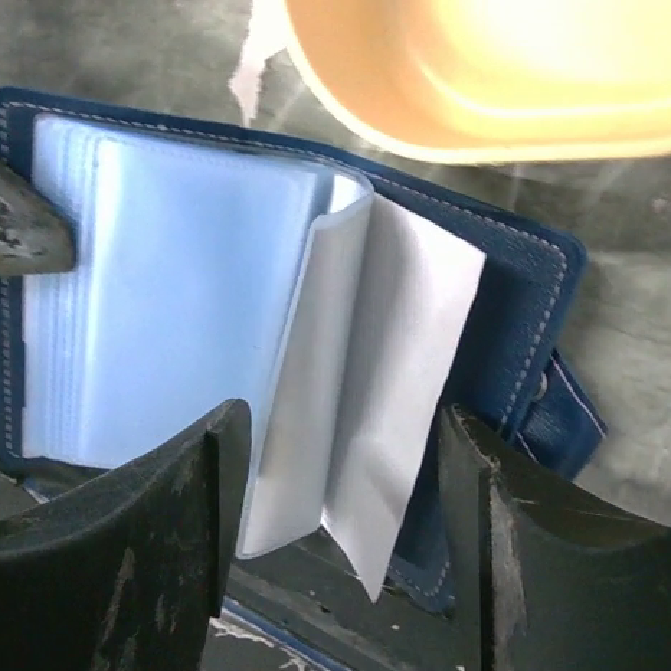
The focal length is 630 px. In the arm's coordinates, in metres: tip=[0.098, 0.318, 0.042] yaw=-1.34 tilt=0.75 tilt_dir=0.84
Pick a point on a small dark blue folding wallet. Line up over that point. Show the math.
Small dark blue folding wallet: pixel (277, 255)
Where the gripper would land: (365, 405)
Gap right in the picture ≈ -0.018 m
Gap up in the picture ≈ 0.038 m
Picture right, in the arm's axes = (cos(yaw), sin(yaw)) = (cos(-1.34), sin(-1.34)) = (0.229, -0.973)
Picture up, in the arm's axes = (-sin(yaw), cos(yaw)) = (0.973, 0.229)
Move = gap right × picture right + gap up × picture up = -0.018 × (0.229, -0.973) + 0.038 × (0.973, 0.229) = (0.033, 0.026) m
Goal = tip + move = (0.098, 0.318) + (0.033, 0.026) = (0.131, 0.344) m
Length of the move = √(0.033² + 0.026²) = 0.042 m
Lined up to begin with (within 0.02 m)? 0.042 ≥ 0.02, so no
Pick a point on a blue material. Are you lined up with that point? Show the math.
Blue material: pixel (536, 255)
Where the gripper would land: (365, 405)
Gap right in the picture ≈ 0.039 m
Gap up in the picture ≈ 0.040 m
Picture right, in the arm's axes = (cos(yaw), sin(yaw)) = (cos(-1.34), sin(-1.34)) = (0.229, -0.973)
Picture up, in the arm's axes = (-sin(yaw), cos(yaw)) = (0.973, 0.229)
Move = gap right × picture right + gap up × picture up = 0.039 × (0.229, -0.973) + 0.040 × (0.973, 0.229) = (0.048, -0.029) m
Goal = tip + move = (0.098, 0.318) + (0.048, -0.029) = (0.146, 0.289) m
Length of the move = √(0.048² + (-0.029)²) = 0.056 m
Lined up (within 0.02 m)? 0.056 ≥ 0.02, so no
